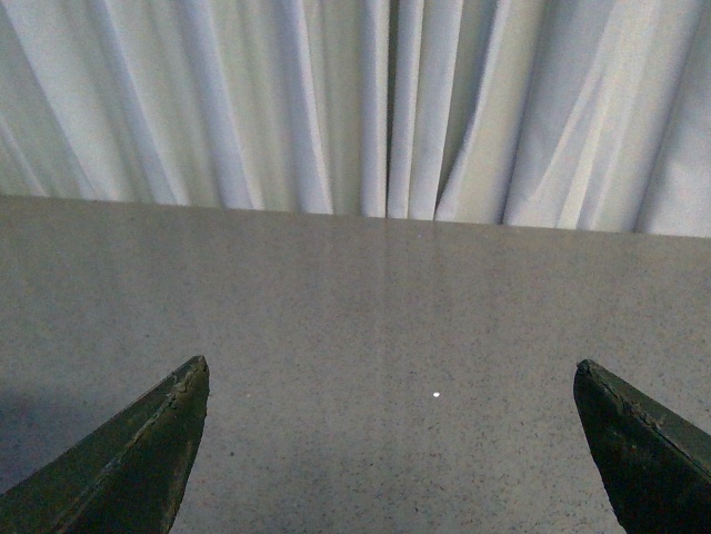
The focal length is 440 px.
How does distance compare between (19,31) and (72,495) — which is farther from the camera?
(19,31)

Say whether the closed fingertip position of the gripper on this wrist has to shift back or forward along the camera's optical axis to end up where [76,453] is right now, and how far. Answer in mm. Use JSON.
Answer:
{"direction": "back", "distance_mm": 32}

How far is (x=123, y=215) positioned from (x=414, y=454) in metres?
0.639

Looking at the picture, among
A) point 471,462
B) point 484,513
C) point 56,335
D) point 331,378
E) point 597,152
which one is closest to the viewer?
point 484,513

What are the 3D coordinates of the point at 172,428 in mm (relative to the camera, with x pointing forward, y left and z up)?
(81, 34, -29)

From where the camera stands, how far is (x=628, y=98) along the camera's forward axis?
1.756 ft

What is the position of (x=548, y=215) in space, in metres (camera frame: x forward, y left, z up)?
(0.632, -0.276, 0.082)

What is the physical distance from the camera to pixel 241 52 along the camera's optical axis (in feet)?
2.029

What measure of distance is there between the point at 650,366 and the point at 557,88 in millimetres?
327

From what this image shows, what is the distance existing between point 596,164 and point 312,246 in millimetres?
401

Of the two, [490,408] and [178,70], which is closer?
[490,408]

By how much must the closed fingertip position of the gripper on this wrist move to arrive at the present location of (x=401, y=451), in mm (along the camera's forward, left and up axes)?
(250, -28, -119)

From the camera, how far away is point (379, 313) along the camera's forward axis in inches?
19.75

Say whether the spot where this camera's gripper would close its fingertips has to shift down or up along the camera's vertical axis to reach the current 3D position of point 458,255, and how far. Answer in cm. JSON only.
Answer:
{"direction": "up", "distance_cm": 4.5}

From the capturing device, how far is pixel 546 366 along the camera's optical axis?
16.54 inches

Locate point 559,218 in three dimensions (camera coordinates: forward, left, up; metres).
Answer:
(0.632, -0.292, 0.077)

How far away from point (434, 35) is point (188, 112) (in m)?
0.394

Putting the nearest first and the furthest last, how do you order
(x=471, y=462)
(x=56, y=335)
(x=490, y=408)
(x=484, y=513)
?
(x=484, y=513)
(x=471, y=462)
(x=490, y=408)
(x=56, y=335)

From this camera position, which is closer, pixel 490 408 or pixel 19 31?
pixel 490 408

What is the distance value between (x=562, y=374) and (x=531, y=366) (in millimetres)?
28

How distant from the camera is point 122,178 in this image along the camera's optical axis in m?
0.782

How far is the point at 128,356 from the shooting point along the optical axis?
1.488ft

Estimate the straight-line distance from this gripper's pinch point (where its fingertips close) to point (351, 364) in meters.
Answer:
0.341

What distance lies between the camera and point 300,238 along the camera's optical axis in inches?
26.10

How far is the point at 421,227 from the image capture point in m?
0.672

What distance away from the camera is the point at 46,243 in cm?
66.2

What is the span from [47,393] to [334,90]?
0.495 m
